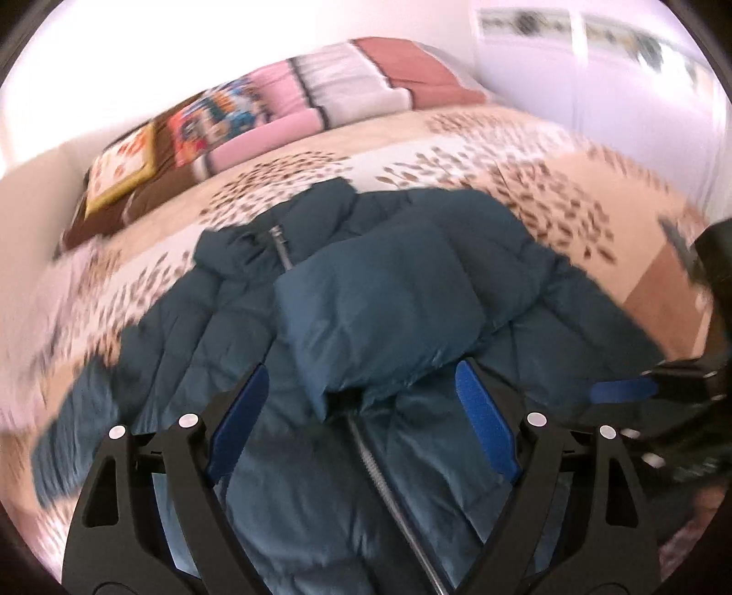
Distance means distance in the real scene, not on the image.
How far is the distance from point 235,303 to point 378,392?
0.22 m

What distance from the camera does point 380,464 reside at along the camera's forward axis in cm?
17.0

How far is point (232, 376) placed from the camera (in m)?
0.25

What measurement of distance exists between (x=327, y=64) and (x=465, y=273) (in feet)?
4.25

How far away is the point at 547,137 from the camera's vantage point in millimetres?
628

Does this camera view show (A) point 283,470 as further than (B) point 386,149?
No

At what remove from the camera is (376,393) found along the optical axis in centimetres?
20.8

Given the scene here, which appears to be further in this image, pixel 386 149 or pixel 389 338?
pixel 386 149

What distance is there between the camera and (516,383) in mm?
192

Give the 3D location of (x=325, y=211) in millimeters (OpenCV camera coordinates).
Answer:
(-54, -121, 406)

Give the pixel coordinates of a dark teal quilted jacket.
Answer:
(374, 292)

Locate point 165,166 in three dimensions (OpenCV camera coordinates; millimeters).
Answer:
(-783, -498, 824)

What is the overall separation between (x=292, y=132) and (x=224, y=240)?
0.61 m

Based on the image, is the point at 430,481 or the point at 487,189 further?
the point at 487,189

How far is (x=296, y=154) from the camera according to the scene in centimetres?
76.6

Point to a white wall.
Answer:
(305,23)

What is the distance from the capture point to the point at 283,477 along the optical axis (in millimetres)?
166

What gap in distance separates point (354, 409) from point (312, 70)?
4.423ft

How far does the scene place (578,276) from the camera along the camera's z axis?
250mm
